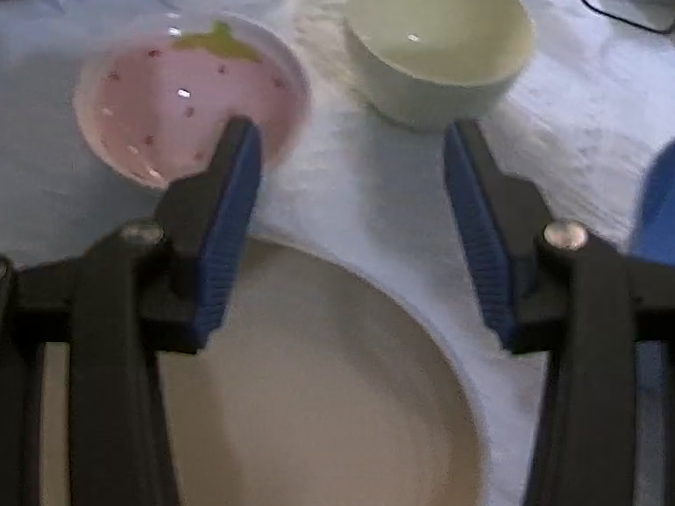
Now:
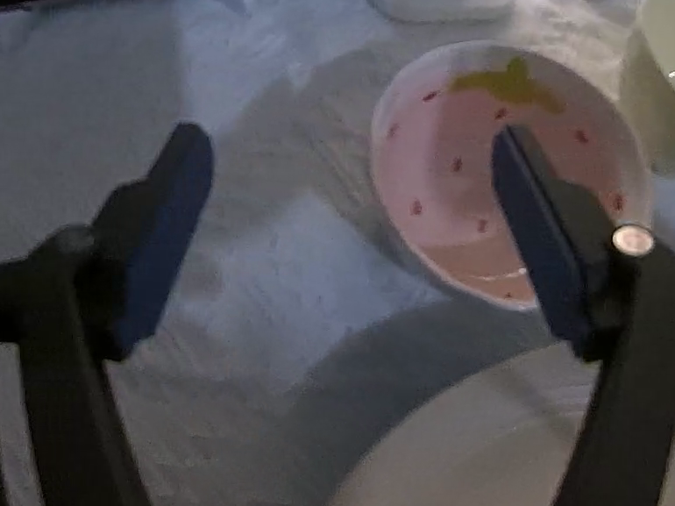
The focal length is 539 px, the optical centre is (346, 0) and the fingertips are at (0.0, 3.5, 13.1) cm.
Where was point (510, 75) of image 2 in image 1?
[218, 36]
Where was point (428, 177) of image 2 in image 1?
[157, 119]
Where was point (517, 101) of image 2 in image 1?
[231, 57]
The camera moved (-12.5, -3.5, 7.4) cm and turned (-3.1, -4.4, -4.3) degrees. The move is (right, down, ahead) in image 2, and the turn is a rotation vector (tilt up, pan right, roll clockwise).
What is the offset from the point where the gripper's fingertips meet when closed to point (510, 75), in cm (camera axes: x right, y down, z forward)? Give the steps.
Match in image 1: (218, 36)
Lens distortion: small
Corrected for the turn = (218, 36) rotated by (3.1, 4.4, 4.3) degrees = (260, -2)
Shift in x = 260 - 510 = -250 px
Pixels from centre = 260 - 346 = -86 px
Depth = (focal length · move right - pixels from centre · move ahead) / shift = (539 · (-12.5) - (-86) · 7.4) / (-250) = (-6737.5 - (-636.4)) / (-250) = -6101.1 / (-250) = 24.4 cm
Right of the camera ≈ 7.7 cm
Down from the camera ≈ 3.6 cm
Offset = (right, down, depth) - fingertips = (7.7, 3.6, 24.4) - (0.0, 3.5, 13.1) = (7.7, 0.1, 11.3) cm
Between the fingers? no
